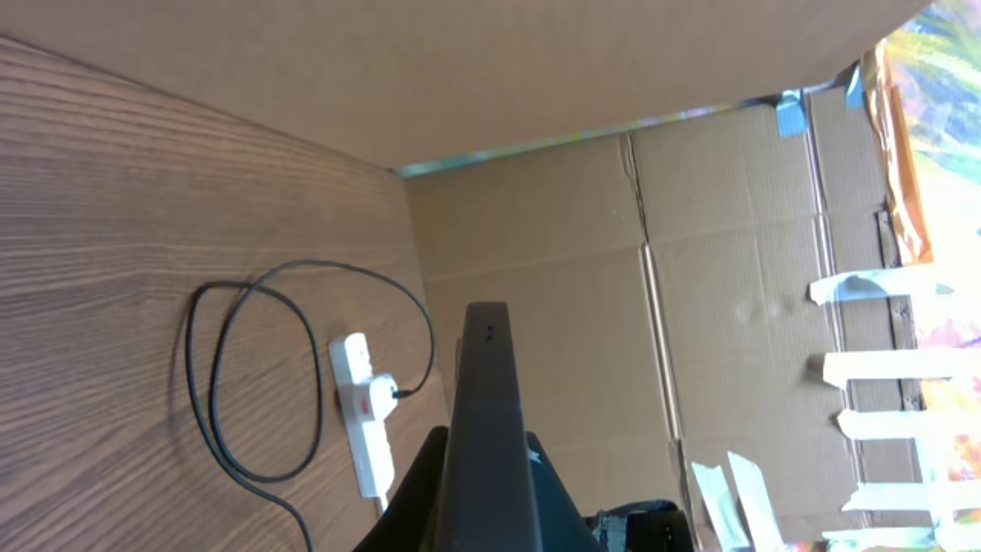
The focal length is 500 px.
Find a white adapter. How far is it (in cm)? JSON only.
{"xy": [365, 391], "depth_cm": 59.7}
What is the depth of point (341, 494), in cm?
58.1
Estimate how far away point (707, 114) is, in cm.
88.5
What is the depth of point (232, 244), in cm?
47.5
